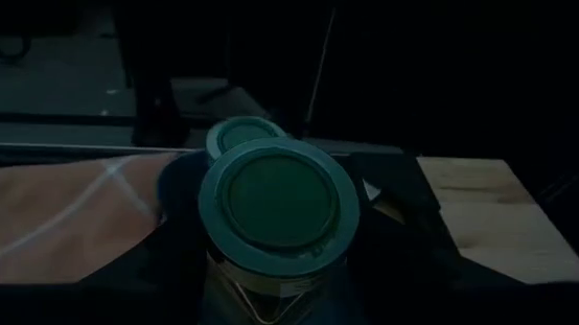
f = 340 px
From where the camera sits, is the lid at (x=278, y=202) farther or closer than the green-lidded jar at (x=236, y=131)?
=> Closer
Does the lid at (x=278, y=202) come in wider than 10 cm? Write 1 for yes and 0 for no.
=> 0
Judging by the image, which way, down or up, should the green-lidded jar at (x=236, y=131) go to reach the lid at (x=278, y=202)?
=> Down
